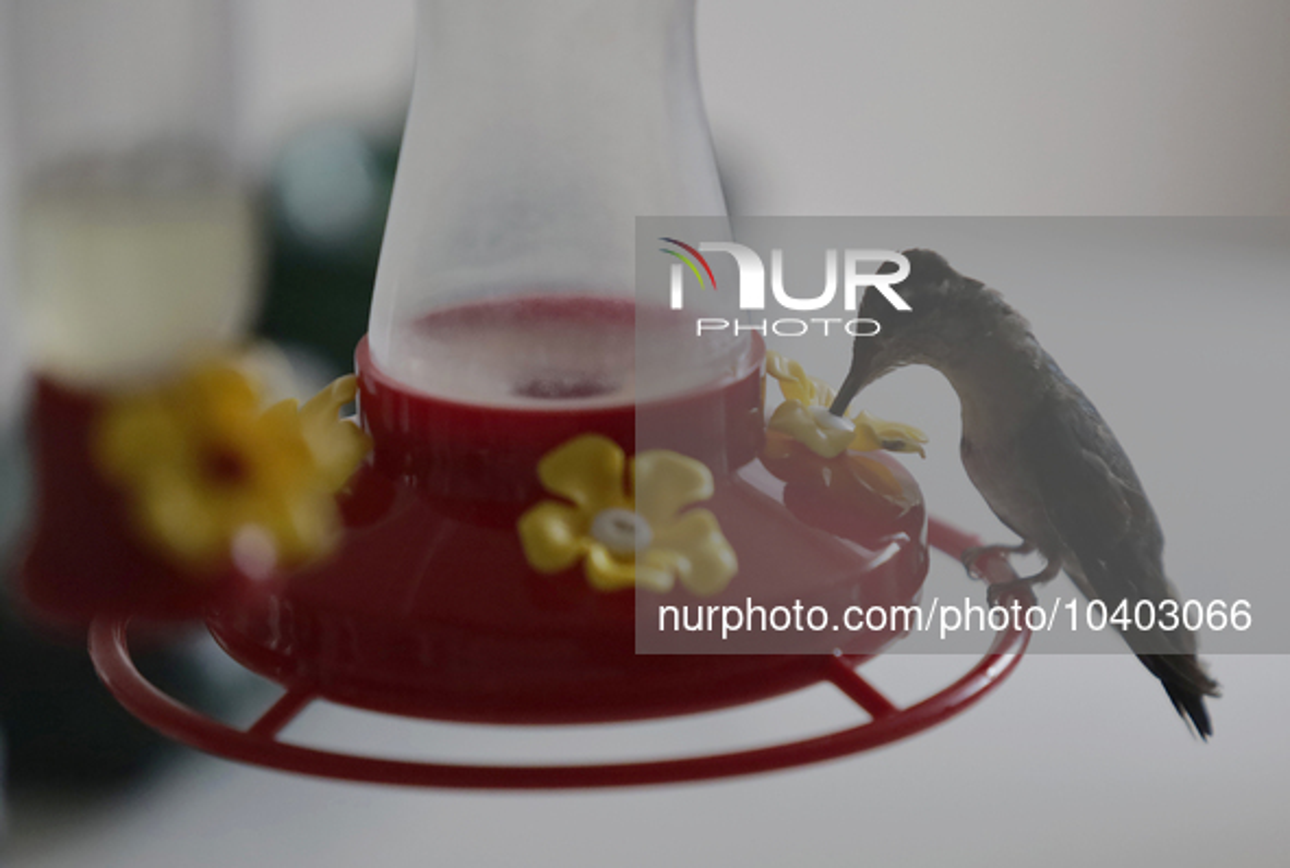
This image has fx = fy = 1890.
How far away does the yellow plastic flower near <230, 465> sit from the point where this was shot? (in cm) Use a full sentence.
Answer:
The distance between the camera and the yellow plastic flower near <230, 465> comes out to 33.6 centimeters.
In this image, which is closer: the hummingbird near <1040, 461> or the surface at <391, 703>? Use a full sentence.
Answer:
Of the hummingbird near <1040, 461> and the surface at <391, 703>, the camera is closer to the surface at <391, 703>.
Say how far the hummingbird near <1040, 461> is from the yellow plastic flower near <230, 465>. (in cm) Use a full sentence.
Answer:
The Euclidean distance from the hummingbird near <1040, 461> to the yellow plastic flower near <230, 465> measures 14.7 centimeters.
What is the Euclidean distance between the surface at <46, 236> and the surface at <153, 334>? (in cm) Use a full sentence.
Answer:
A string stretched from the surface at <46, 236> to the surface at <153, 334> would measure 2.8 centimeters.
What's the camera's distance to the surface at <46, 236>? (in cm) Use a full sentence.
Answer:
From the viewpoint of this photo, the surface at <46, 236> is 37.5 centimeters away.
Estimate how far from the lens the surface at <81, 53> is. (in cm) Tell me briefly.
Answer:
The scene depth at the surface at <81, 53> is 38.2 centimeters.
